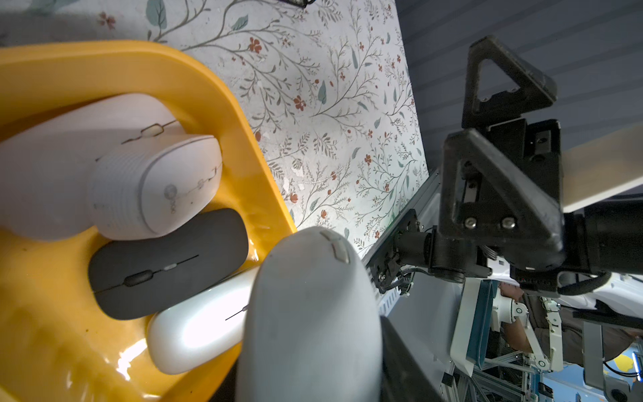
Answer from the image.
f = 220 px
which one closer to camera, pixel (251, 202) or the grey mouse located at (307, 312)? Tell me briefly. The grey mouse located at (307, 312).
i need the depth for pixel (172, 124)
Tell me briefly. Around 17.3 centimetres.
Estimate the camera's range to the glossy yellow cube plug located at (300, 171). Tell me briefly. I can't spot any glossy yellow cube plug.
